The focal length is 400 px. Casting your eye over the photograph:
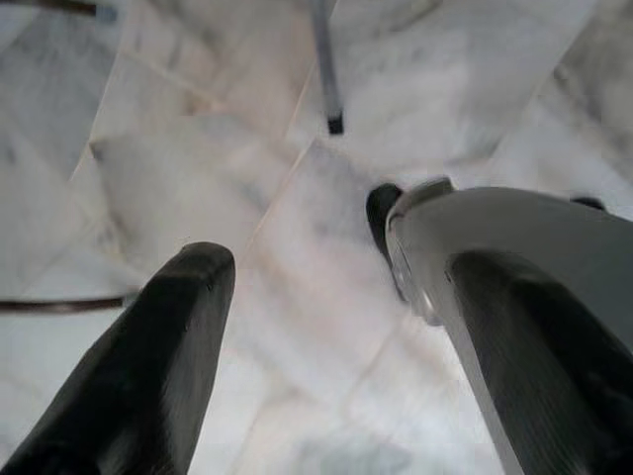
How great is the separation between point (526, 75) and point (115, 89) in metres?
0.632

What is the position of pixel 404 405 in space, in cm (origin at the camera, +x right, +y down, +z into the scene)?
(13.7, 26.6, 64.8)

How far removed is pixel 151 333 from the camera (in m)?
0.063

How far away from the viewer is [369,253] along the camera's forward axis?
63.0 cm

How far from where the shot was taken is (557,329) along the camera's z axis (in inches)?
2.59

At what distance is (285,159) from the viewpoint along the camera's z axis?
0.628m

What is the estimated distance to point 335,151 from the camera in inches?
24.37

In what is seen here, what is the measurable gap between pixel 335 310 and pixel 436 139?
1.000 feet

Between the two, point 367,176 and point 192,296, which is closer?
point 192,296

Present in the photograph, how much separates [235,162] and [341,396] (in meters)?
0.411

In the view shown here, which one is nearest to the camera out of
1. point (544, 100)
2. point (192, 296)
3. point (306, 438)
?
point (192, 296)

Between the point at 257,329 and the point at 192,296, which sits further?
the point at 257,329

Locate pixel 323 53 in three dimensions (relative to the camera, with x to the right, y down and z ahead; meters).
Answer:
(0.008, -0.277, 0.603)

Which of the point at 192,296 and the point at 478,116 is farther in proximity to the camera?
the point at 478,116

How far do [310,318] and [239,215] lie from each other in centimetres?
19.9

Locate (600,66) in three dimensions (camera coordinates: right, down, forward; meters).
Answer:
(0.404, -0.247, 0.575)

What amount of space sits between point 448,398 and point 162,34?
72.9 centimetres

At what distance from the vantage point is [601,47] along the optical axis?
0.572 metres

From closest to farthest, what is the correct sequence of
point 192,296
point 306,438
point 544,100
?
point 192,296 < point 544,100 < point 306,438

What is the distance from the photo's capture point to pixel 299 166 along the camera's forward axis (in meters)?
0.627

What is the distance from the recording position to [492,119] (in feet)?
1.952

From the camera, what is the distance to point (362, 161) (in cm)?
61.7
